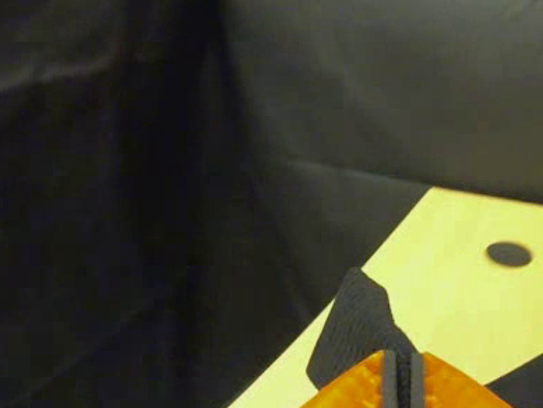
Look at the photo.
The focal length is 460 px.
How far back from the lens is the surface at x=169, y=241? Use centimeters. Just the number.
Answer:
68.4
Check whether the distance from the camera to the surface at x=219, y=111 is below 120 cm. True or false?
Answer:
true
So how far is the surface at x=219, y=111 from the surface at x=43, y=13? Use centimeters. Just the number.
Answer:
39.0
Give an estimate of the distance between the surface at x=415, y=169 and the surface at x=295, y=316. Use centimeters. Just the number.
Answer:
47.1
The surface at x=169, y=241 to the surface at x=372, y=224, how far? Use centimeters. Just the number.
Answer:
32.7
